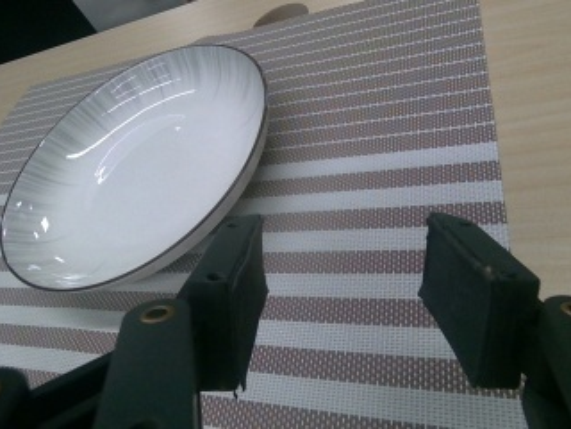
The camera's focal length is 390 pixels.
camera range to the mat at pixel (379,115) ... 22.0 cm
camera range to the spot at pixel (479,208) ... 16.7 cm
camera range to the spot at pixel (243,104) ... 25.0 cm
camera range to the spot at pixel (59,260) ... 23.3 cm
